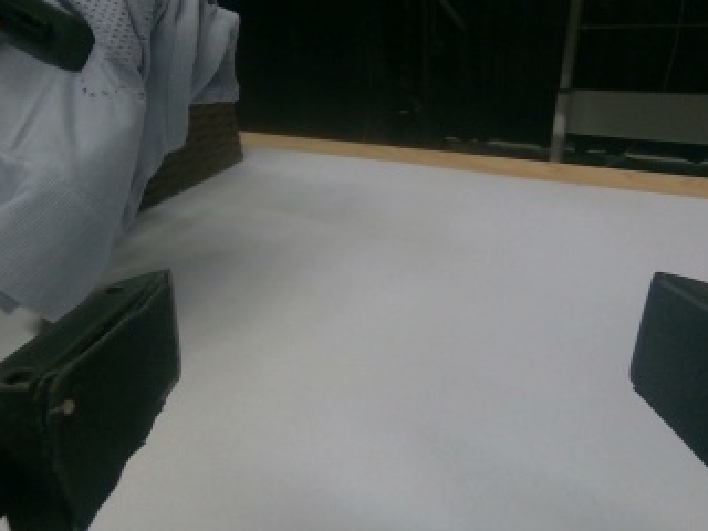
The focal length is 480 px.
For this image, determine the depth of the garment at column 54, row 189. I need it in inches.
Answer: Along the camera's viewing axis, the garment at column 54, row 189 is 9.5 inches out.
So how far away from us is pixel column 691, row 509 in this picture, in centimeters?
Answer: Looking through the camera, pixel column 691, row 509 is about 17.9 centimeters away.
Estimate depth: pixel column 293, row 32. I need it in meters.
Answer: The range from the camera to pixel column 293, row 32 is 1.649 meters.
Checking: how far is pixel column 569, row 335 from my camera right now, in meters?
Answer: Relative to the camera, pixel column 569, row 335 sits at a depth of 0.265 meters.
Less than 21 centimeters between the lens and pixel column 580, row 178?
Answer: No
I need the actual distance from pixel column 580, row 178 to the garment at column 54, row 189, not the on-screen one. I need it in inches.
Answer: Taking depth into account, pixel column 580, row 178 and the garment at column 54, row 189 are 17.8 inches apart.
